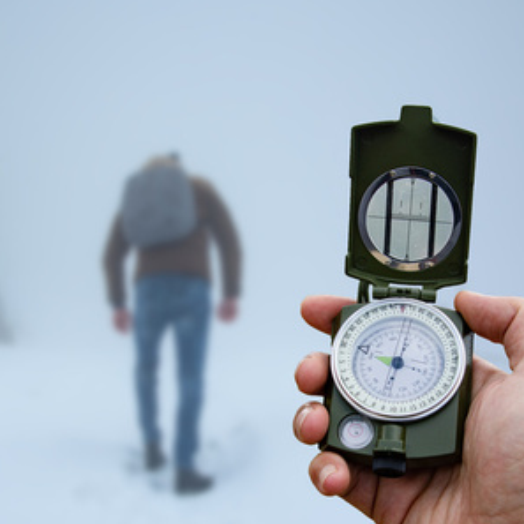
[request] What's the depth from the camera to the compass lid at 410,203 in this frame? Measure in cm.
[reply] 29.7 centimetres
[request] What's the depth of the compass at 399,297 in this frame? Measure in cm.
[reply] 29.1 centimetres
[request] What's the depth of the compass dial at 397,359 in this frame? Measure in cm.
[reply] 27.6 centimetres
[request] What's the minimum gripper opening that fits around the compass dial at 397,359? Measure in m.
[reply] 0.052 metres
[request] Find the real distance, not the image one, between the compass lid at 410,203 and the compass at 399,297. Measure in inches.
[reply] 1.6 inches
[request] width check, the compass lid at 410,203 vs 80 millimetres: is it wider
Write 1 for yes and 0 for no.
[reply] 0
